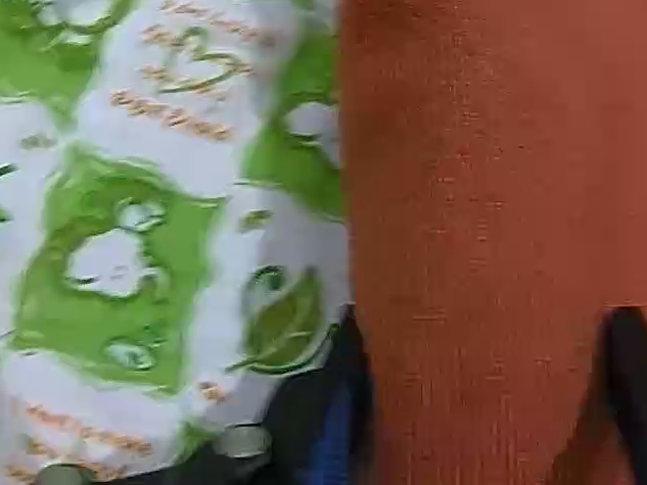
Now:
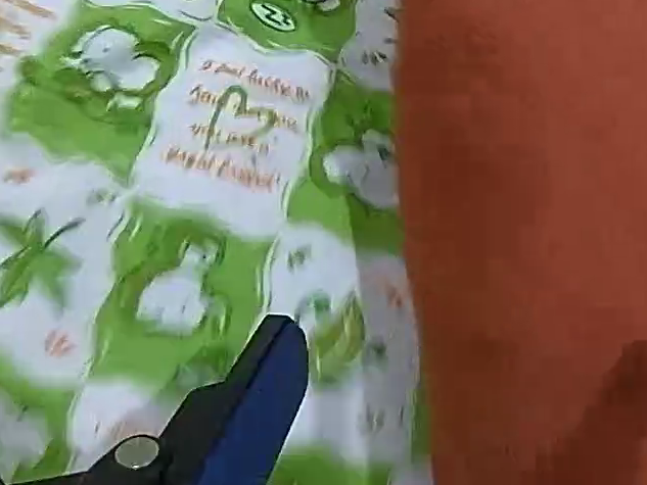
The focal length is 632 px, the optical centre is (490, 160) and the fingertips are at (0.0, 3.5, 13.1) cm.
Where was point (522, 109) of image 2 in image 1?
[484, 70]
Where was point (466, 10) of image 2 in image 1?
out of view
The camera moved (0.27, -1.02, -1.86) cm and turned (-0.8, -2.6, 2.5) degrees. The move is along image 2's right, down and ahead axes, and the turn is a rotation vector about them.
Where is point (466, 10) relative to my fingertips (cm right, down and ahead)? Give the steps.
Same point in image 1: out of view, so can't triangulate
Estimated depth ≈ 14.5 cm
Right of the camera = (x - centre x) × depth / focal length = (466 - 490) × 14.5 / 632 = -0.6 cm
Down from the camera = (y - centre y) × depth / focal length = (10 - 160) × 14.5 / 632 = -3.4 cm
Offset = (right, down, depth) - fingertips = (-0.6, -3.4, 14.5) - (0.0, 3.5, 13.1) = (-0.6, -6.9, 1.4) cm
Between the fingers? no
